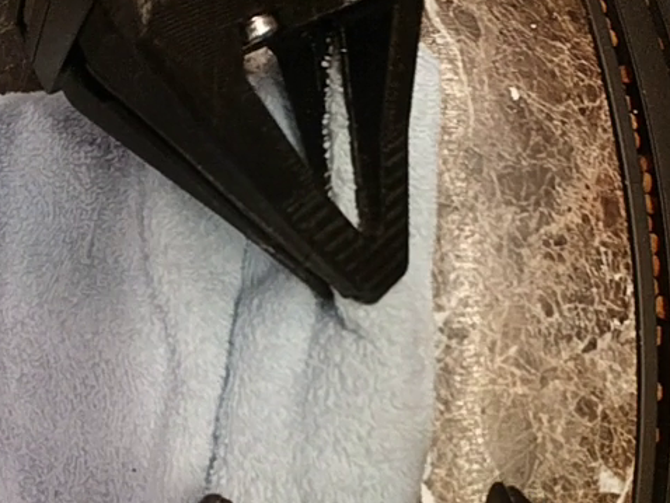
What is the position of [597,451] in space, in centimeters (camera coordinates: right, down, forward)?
(9.2, 7.0, 14.1)

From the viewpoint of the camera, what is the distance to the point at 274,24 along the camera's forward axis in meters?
0.065

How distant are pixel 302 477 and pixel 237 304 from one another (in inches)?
1.81

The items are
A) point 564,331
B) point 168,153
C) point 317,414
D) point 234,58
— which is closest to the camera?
point 234,58

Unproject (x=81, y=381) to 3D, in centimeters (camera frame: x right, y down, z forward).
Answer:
(-7.0, 3.5, 11.6)

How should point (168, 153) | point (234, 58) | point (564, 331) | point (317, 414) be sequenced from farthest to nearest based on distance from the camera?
point (564, 331)
point (317, 414)
point (168, 153)
point (234, 58)

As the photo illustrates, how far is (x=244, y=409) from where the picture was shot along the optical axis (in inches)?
4.41

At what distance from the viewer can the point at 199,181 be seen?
0.088 metres

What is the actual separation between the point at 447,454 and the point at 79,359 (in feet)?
0.370

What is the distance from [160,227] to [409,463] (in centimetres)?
8.7

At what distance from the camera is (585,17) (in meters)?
0.164

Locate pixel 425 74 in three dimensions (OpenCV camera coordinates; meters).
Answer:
(0.025, -0.049, 0.126)

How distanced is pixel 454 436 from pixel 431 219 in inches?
2.71

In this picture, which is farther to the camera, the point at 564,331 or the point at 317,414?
the point at 564,331

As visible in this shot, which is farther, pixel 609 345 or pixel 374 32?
pixel 609 345

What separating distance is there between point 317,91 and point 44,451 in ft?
0.403

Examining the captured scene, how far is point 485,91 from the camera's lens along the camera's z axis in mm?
155

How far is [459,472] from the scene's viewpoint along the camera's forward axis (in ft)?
0.452

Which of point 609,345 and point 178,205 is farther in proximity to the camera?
point 609,345

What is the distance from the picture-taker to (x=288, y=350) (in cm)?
11.4

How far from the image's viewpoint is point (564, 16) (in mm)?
163

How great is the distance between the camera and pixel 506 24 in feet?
0.524

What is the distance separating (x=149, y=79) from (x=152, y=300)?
0.243 feet
